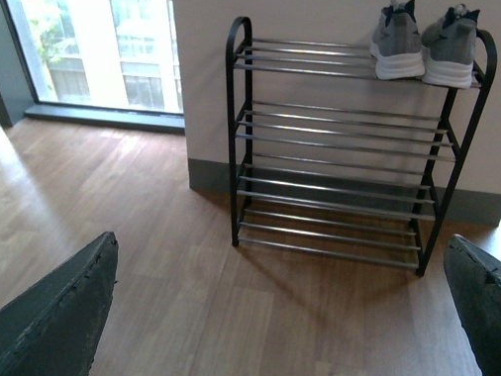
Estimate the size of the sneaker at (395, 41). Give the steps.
Real size ≈ 12.1 cm
Edges: (391, 4), (399, 77)
Apparent size = sqrt((399 - 391)^2 + (77 - 4)^2) = 73 px
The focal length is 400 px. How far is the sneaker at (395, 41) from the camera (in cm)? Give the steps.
Depth = focal length * real size / apparent size = 400 * 12.1 / 73 = 66.3 cm
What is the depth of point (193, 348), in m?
0.771
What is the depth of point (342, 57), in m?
0.888
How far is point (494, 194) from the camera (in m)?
1.039
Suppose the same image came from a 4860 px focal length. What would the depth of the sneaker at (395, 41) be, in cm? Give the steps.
Depth = focal length * real size / apparent size = 4860 * 12.1 / 73 = 805.6 cm
